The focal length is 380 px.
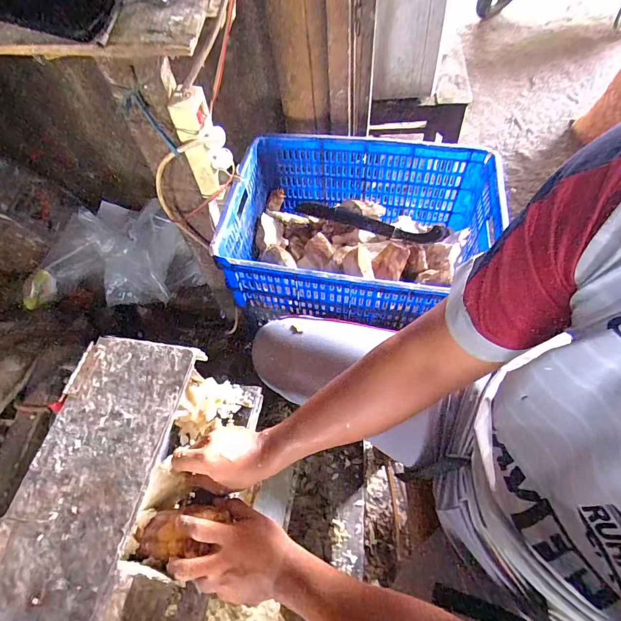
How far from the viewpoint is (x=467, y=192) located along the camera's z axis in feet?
3.15

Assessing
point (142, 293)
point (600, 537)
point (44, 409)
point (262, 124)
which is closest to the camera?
point (600, 537)

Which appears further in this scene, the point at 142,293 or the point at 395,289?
the point at 142,293

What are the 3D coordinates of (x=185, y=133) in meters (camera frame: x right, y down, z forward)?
(-0.194, -0.276, 0.588)

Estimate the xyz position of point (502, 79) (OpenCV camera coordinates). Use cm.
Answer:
(93.4, -112.6, 184.3)

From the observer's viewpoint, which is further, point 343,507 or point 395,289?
point 343,507

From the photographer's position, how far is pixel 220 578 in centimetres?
44.9

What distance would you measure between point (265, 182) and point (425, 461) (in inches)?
33.75

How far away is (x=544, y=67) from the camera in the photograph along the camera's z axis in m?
1.84

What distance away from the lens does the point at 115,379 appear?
51.2 centimetres

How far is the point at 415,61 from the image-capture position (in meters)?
1.19

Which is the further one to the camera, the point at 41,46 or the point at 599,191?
the point at 41,46

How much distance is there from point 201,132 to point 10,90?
1070 mm

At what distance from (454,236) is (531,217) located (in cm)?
75.3

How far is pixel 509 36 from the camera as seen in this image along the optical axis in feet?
6.62

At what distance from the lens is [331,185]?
1089 mm

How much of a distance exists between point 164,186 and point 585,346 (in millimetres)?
707

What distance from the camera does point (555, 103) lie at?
1.72 metres

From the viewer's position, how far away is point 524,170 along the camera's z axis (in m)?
1.59

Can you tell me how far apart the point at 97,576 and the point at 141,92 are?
0.61 meters

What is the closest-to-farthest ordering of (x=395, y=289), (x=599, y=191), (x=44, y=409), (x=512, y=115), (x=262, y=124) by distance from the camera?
(x=599, y=191) < (x=395, y=289) < (x=44, y=409) < (x=262, y=124) < (x=512, y=115)

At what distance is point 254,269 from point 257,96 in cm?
60.5

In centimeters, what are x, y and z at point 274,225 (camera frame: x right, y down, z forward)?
(-10.1, -24.0, 106.6)
